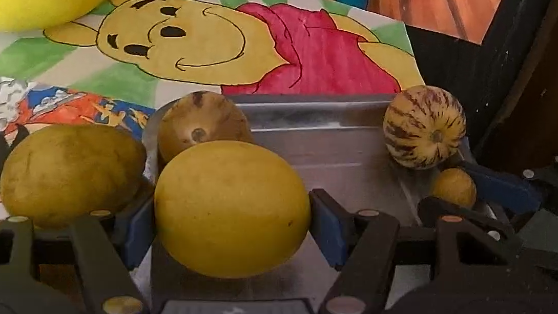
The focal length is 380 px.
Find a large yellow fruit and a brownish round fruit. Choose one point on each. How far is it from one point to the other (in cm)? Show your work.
Large yellow fruit: pixel (231, 210), depth ≈ 11.7 cm
Brownish round fruit: pixel (203, 125), depth ≈ 18.8 cm
Offset across the image ≈ 2.7 cm
Depth offset = 18.8 - 11.7 = 7.1 cm
Straight-line distance = √(offset across the image² + depth offset²) = √(2.7² + 7.1²) = 7.6 cm
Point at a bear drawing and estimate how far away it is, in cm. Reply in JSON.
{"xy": [231, 41], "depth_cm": 34.5}
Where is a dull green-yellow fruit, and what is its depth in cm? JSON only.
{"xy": [73, 174], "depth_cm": 14.4}
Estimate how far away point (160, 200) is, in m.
0.127
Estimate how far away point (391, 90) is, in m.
0.322
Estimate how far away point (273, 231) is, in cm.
11.8
